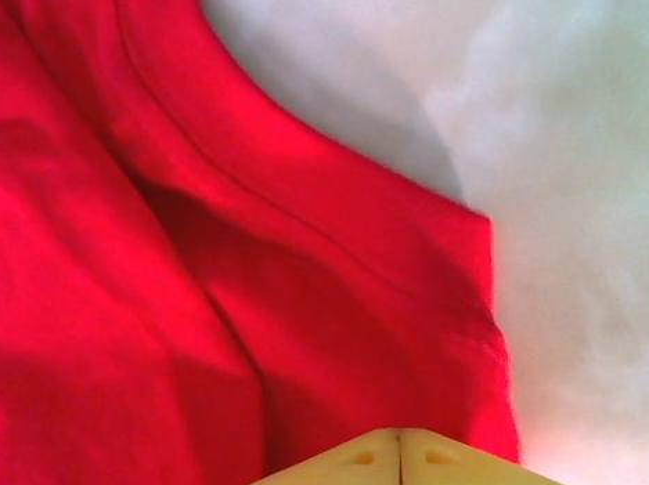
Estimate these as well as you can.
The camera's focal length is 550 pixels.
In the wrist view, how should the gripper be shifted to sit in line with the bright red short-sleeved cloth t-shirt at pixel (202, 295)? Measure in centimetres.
4.2 centimeters to the left, then 1.3 centimeters up
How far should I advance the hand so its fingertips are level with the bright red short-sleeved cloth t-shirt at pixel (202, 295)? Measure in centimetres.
3.2 centimeters
